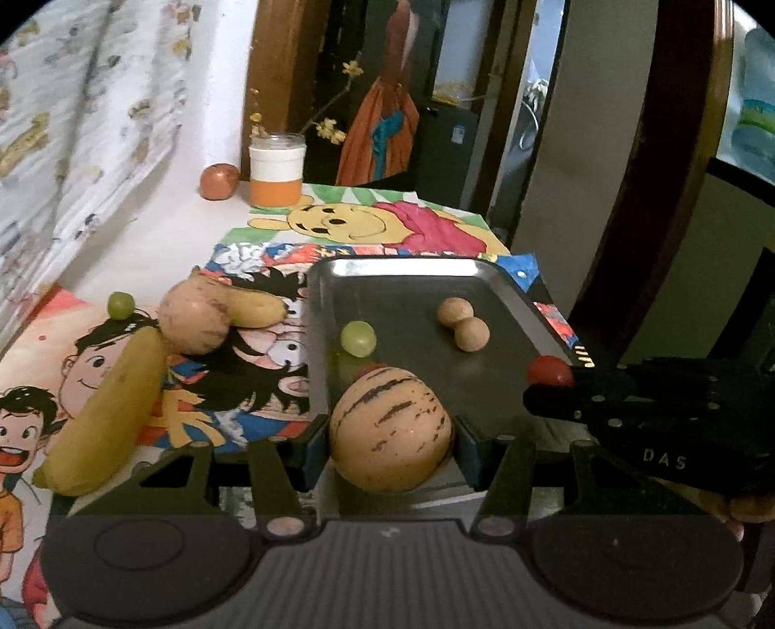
Prompt: Which way do you tap the green grape at pixel 359,339, left or right in this view, to close the gap between it and the red cherry tomato at pixel 547,370?
Response: right

Prompt: If a tracker's offset is estimated x minus true x (rightward positive), and it put the estimate on the white-and-orange jar when the truth was the red cherry tomato at pixel 547,370, is the offset negative or positive?
Response: negative

Prompt: If someone claimed the white-and-orange jar is larger than the green grape at pixel 359,339, would they be in error?
Response: no

